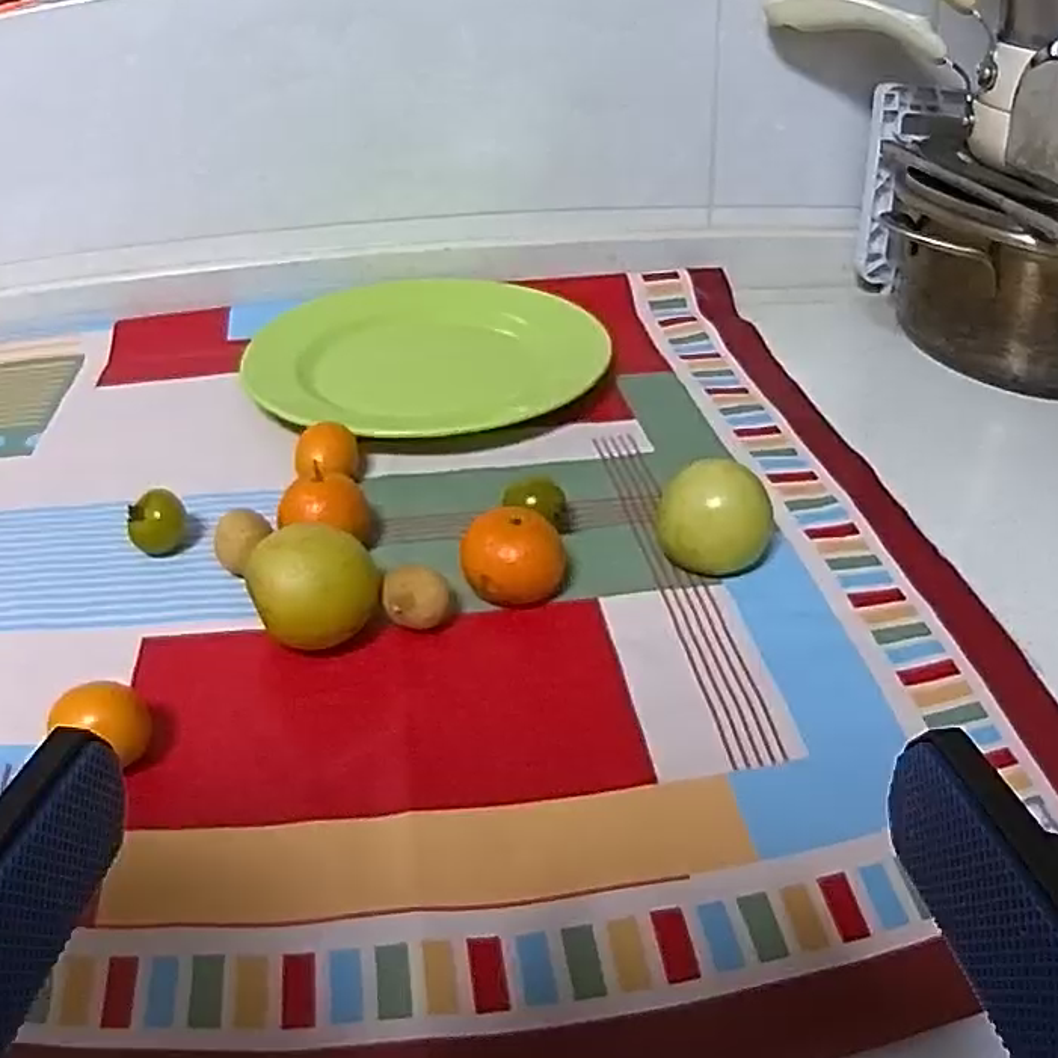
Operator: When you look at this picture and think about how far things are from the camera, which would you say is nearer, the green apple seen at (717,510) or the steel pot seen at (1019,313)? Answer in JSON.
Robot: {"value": "green apple"}
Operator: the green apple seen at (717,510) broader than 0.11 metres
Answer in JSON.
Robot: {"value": false}
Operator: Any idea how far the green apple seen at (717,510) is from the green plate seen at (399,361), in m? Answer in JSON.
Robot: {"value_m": 0.260}
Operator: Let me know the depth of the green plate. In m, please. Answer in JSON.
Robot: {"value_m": 0.566}
